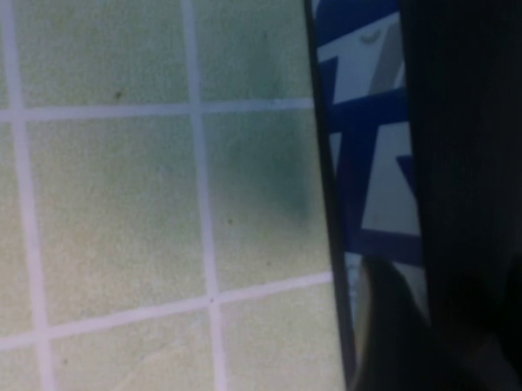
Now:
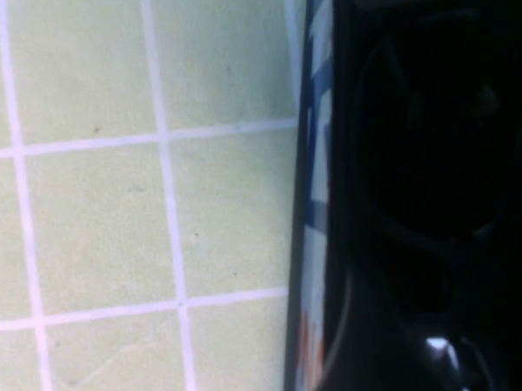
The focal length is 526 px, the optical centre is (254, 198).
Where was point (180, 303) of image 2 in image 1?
[211, 300]
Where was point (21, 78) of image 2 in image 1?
[21, 19]
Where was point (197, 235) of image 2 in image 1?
[230, 222]
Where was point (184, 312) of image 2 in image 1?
[216, 309]
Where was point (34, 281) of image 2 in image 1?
[35, 283]
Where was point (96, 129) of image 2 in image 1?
[117, 94]
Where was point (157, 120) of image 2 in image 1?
[189, 89]
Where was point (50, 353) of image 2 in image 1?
[55, 373]
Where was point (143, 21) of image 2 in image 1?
out of view
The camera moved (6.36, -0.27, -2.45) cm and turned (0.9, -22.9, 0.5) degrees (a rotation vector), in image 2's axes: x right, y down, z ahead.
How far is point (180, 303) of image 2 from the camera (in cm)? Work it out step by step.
Same point in image 1: (211, 300)
Lens distortion: small
With the camera's turn undone = (211, 300) rotated by (-0.9, 22.9, -0.5) degrees = (428, 313)
Parallax in x = 428 - 180 = 248 px
Pixels from centre = 428 - 254 = 174 px
Depth = (focal length × move right - pixels from centre × move ahead) / parallax = (526 × 6.36 - 174 × (-2.45)) / 248 = (3345.36 - (-426.3)) / 248 = 3771.66 / 248 = 15.2 cm
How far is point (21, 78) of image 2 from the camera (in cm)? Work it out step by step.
Same point in image 1: (21, 19)
Lens distortion: small
With the camera's turn undone = (21, 19) rotated by (-0.9, 22.9, -0.5) degrees = (244, 44)
Parallax in x = 244 - 21 = 223 px
Pixels from centre = 244 - 254 = -10 px
Depth = (focal length × move right - pixels from centre × move ahead) / parallax = (526 × 6.36 - (-10) × (-2.45)) / 223 = (3345.36 - 24.5) / 223 = 3320.86 / 223 = 14.9 cm
